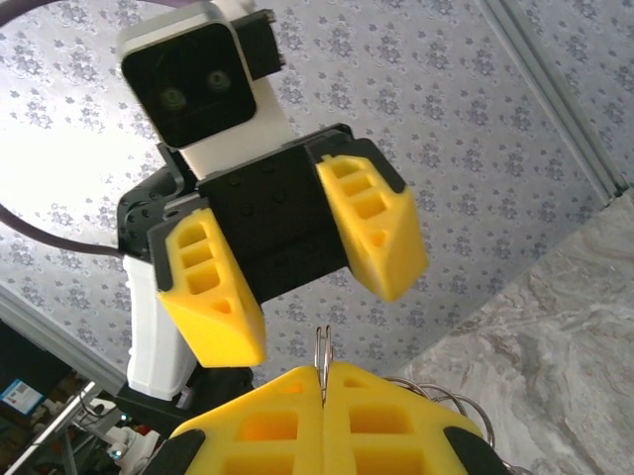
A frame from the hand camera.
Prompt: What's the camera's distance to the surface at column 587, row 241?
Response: 698mm

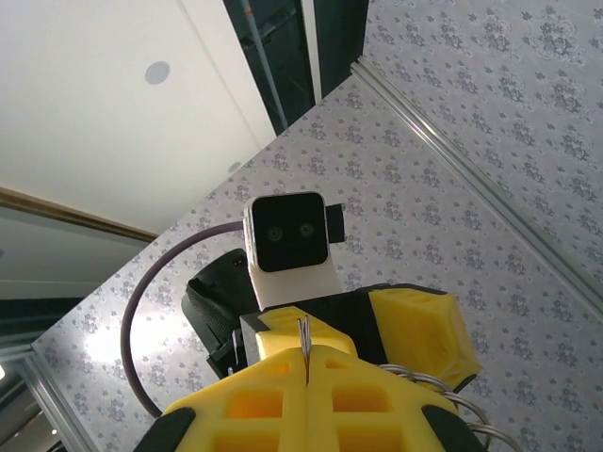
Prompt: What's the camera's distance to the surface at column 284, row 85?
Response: 3206mm

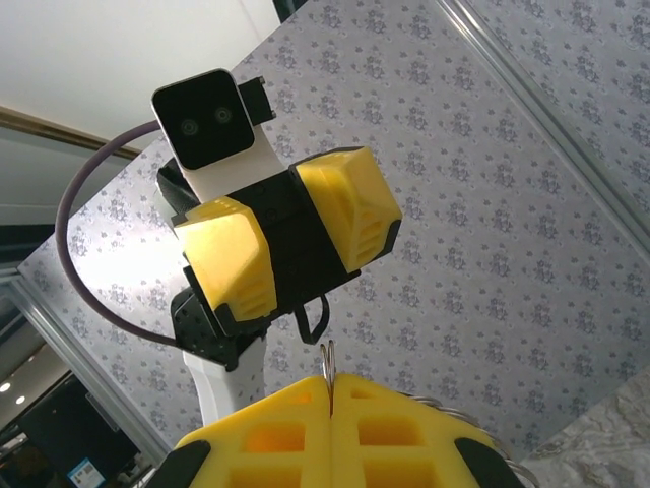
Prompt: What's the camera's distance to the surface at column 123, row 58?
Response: 2103mm

